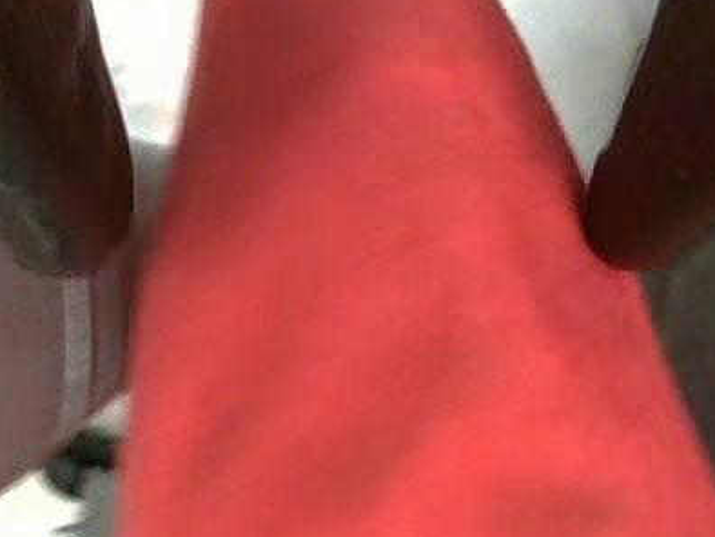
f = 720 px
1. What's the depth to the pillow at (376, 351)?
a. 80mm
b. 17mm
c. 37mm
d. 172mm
a
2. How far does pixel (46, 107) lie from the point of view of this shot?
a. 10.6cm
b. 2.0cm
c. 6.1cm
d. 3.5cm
c
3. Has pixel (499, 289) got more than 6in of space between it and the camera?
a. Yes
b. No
b
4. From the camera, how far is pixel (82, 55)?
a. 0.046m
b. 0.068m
b
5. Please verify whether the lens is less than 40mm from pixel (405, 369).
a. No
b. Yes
a
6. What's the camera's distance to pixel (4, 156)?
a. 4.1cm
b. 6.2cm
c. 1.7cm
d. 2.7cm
b
